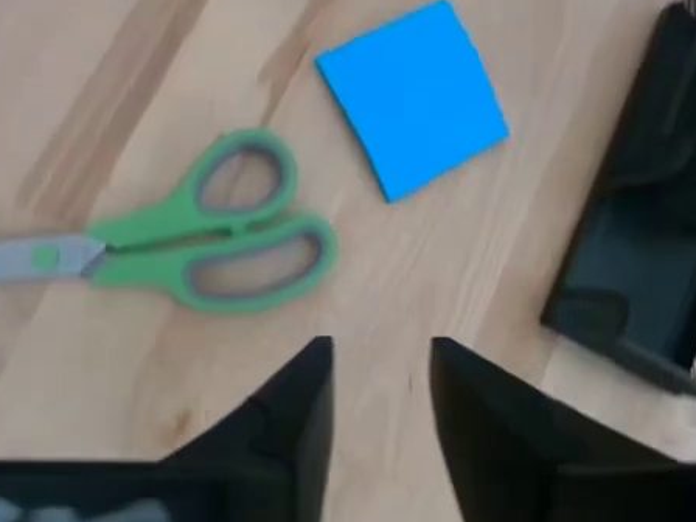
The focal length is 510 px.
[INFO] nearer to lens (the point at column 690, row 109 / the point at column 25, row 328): the point at column 25, row 328
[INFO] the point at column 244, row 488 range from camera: 0.04 m
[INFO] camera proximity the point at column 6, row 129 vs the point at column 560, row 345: the point at column 6, row 129
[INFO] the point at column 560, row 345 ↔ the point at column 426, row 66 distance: 0.16 m
